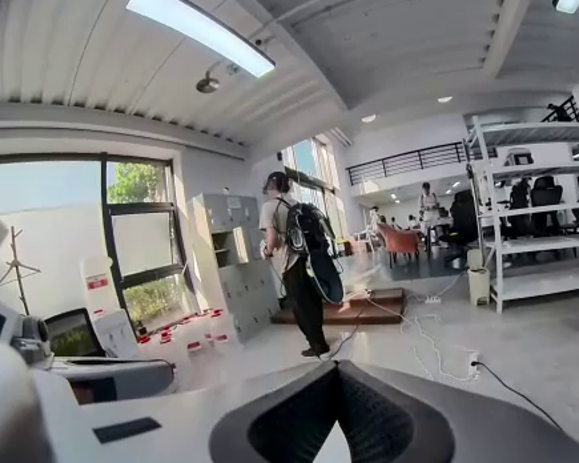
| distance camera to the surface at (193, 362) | 186 cm |
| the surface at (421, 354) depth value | 111 cm |
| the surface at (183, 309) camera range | 260 cm |
